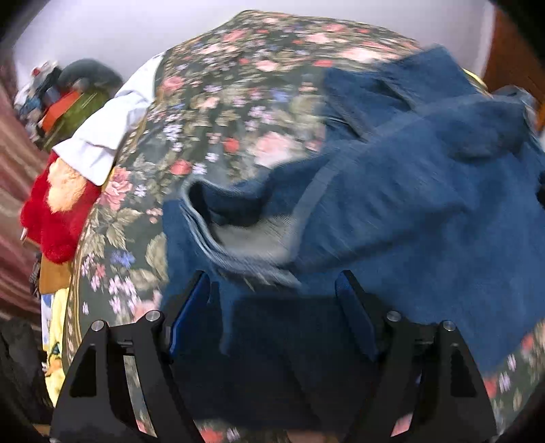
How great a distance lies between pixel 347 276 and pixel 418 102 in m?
0.16

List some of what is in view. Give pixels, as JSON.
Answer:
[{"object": "jacket", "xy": [408, 211]}, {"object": "red plush toy", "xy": [58, 211]}]

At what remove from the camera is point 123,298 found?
5.56 inches

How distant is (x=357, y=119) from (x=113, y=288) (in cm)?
26.4

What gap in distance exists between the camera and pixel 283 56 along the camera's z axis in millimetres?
339

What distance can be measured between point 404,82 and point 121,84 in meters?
1.62

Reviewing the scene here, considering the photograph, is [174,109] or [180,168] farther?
[174,109]

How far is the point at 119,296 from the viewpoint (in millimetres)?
141

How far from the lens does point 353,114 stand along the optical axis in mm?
156

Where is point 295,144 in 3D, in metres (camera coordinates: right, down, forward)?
(0.023, -0.077, 0.205)

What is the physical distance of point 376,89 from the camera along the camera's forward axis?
156 millimetres

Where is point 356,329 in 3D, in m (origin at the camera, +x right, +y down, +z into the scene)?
(0.037, 0.048, 0.078)

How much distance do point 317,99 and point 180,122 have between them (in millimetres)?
169

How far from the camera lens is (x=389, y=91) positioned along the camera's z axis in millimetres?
151

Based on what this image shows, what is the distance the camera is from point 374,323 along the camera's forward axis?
6.6 centimetres

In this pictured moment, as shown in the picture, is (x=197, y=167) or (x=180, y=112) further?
(x=180, y=112)

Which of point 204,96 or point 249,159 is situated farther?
point 204,96

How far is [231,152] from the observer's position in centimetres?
21.8
